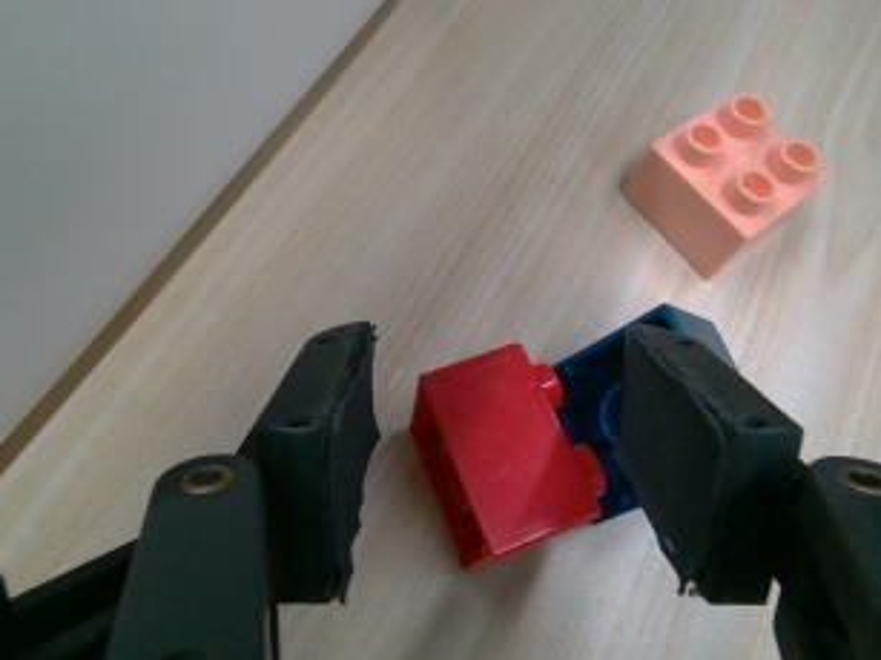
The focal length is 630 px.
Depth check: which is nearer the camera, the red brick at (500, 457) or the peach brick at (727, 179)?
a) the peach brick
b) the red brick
b

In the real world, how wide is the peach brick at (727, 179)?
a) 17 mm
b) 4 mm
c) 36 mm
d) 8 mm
c

